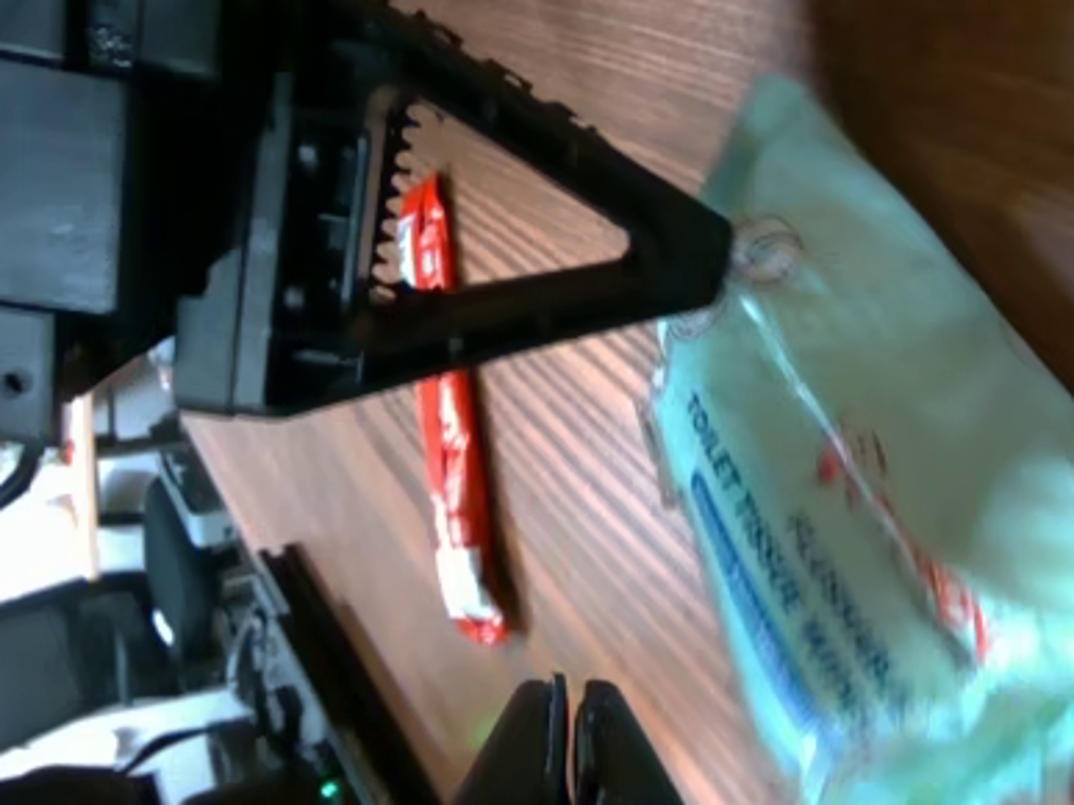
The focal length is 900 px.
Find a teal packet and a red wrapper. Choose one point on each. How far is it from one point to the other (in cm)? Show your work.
Teal packet: at (986, 631), depth ≈ 12.1 cm
Red wrapper: at (425, 231), depth ≈ 29.7 cm
Difference across the image ≈ 13.4 cm
Depth difference = 29.7 − 12.1 = 17.6 cm
Distance = √(difference across the image² + depth difference²) = √(13.4² + 17.6²) = 22.1 cm
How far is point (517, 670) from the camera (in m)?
0.291
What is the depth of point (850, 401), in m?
0.139
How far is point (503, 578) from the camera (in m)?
0.293
